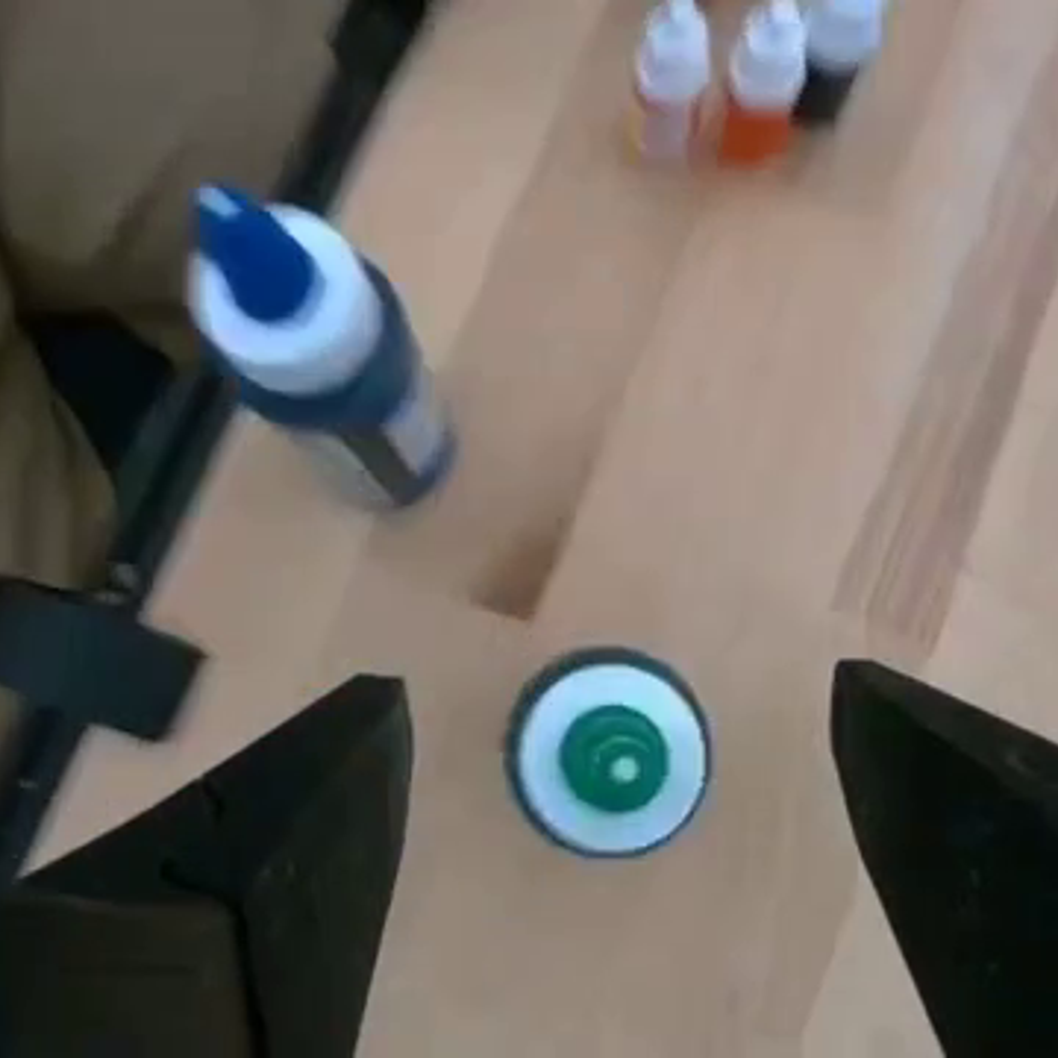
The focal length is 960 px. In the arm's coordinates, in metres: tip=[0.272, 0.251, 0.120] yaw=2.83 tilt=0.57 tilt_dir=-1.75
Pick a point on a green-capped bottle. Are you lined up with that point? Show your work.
Green-capped bottle: at (612, 753)
Where the gripper would land: (624, 706)
Error right in the image ~ -0.001 m
Error up in the image ~ -0.007 m
Image right, in the arm's axes = (cos(yaw), sin(yaw)) = (cos(2.83), sin(2.83)) = (-0.952, 0.307)
Image up, in the arm's axes = (-sin(yaw), cos(yaw)) = (-0.307, -0.952)
Move = error right * image right + error up * image up = -0.001 * (-0.952, 0.307) + (-0.007) * (-0.307, -0.952) = (0.003, 0.006) m
Goal = tip + move = (0.272, 0.251) + (0.003, 0.006) = (0.275, 0.257) m
Distance to move = sqrt(0.003**2 + 0.006**2) = 0.007 m
Lined up (within 0.02 m)? 0.007 < 0.02, so yes
